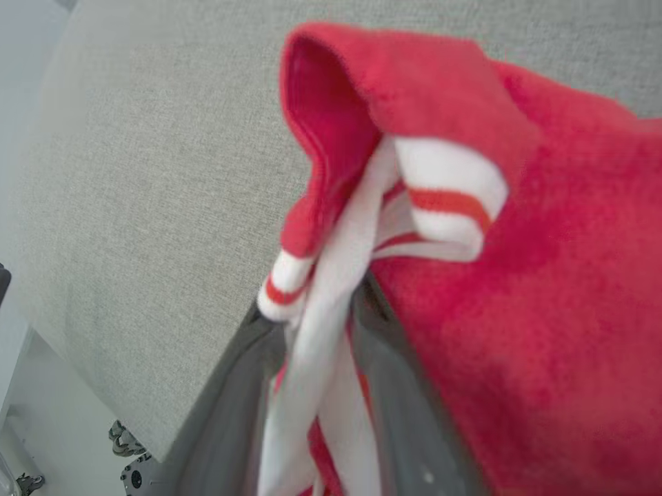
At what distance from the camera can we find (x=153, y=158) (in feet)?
0.770

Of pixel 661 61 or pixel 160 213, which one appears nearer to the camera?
pixel 661 61

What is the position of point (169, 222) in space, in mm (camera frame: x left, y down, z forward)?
(105, -16, 215)

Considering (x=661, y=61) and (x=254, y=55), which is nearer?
(x=661, y=61)

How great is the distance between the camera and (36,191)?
31.9cm

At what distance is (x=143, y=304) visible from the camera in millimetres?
219

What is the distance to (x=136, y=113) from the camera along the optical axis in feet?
0.839

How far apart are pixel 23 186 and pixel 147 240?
24.6 centimetres

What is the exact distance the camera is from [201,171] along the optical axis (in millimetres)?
209

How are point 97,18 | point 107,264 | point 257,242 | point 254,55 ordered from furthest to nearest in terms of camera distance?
point 97,18, point 107,264, point 254,55, point 257,242

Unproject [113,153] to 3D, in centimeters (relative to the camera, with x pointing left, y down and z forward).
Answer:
(17.5, -7.7, 26.1)

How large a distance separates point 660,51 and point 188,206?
0.227 m

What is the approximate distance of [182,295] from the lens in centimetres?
20.2

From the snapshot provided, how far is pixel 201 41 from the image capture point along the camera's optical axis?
23.7cm

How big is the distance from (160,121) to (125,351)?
0.166 metres

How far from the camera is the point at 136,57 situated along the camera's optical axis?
0.275 meters

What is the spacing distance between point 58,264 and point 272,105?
244 mm
